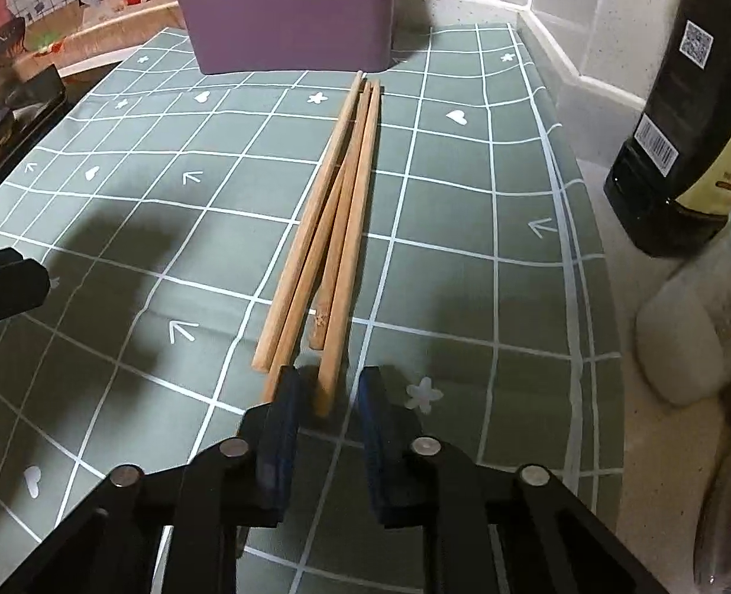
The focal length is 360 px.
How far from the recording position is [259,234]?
0.168 meters

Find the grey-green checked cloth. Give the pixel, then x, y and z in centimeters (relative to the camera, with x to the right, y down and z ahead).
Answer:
(152, 236), at (-11.2, -3.2, 16.6)

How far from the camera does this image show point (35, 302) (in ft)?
0.314

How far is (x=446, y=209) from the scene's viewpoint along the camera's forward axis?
0.178 metres

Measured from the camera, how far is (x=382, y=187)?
7.34 inches

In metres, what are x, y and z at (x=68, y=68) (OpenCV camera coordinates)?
(-0.487, -0.384, 0.363)

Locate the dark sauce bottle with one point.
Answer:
(696, 117)

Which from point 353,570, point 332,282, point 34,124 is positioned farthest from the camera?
point 34,124

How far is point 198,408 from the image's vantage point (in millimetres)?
123

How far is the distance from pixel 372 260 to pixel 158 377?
0.343 ft

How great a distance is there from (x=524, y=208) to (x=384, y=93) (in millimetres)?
141

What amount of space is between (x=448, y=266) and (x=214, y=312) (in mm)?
103

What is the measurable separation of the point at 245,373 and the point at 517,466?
106 millimetres

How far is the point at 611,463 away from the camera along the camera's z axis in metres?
0.102

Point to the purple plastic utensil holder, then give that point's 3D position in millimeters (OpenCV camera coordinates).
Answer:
(291, 23), at (-53, -217, 225)

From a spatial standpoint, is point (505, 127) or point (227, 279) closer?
point (227, 279)

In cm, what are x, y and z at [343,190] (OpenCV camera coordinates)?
(-1.0, -5.4, 17.7)

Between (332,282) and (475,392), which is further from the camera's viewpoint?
(332,282)

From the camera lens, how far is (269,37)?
0.237 m

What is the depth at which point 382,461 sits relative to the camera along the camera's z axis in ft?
0.251
